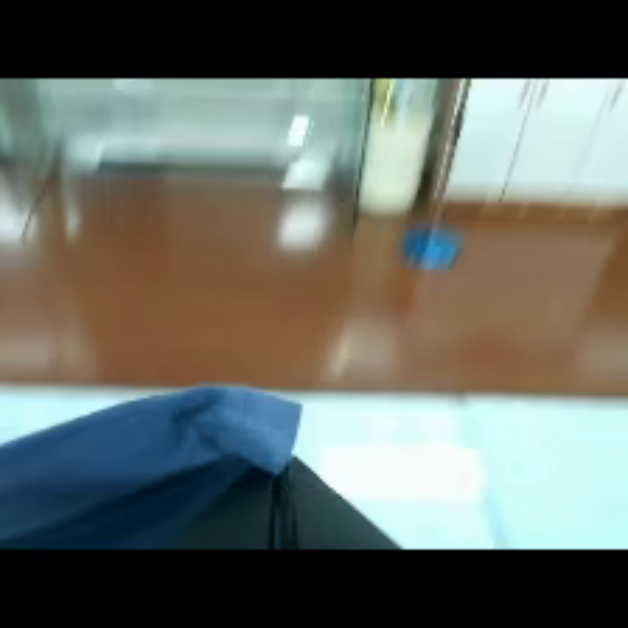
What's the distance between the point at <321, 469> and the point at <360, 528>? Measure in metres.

~0.685 m

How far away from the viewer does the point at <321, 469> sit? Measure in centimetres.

~81.7 cm

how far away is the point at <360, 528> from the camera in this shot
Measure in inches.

~5.6 in

